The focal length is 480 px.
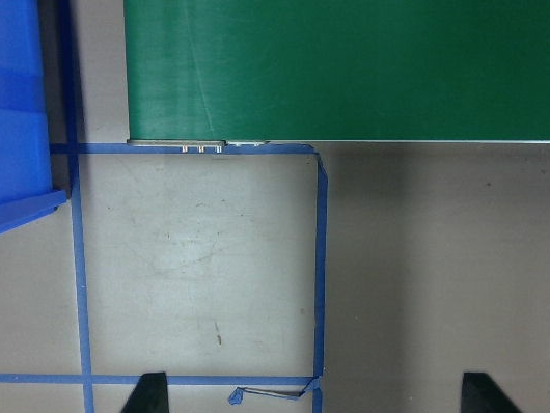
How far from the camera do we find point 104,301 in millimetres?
487

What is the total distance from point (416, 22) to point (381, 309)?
27.0cm

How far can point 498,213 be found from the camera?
1.528ft

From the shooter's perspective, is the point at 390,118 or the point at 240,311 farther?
the point at 240,311

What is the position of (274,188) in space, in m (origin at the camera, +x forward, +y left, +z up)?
(0.466, 0.000, 0.018)

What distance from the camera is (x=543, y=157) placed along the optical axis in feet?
1.50

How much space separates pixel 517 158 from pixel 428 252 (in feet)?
0.40

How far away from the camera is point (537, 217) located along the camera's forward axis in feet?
1.53

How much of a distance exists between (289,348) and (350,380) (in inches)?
2.85

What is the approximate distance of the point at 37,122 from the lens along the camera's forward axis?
43.9 cm

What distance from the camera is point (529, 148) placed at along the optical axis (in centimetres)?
45.6

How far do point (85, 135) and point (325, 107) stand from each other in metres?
0.23

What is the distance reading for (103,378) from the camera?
50.1 cm

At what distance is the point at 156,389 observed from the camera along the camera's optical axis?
0.437 feet

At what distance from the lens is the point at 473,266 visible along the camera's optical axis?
474 millimetres

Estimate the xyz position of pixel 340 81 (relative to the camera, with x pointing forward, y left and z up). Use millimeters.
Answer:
(381, -52, 99)

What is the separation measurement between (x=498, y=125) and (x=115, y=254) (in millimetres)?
368

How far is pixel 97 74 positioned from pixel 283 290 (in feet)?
0.89

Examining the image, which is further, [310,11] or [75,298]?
[75,298]

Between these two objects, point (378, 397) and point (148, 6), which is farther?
point (378, 397)

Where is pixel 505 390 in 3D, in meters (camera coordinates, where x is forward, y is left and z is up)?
(0.495, -0.240, -0.191)
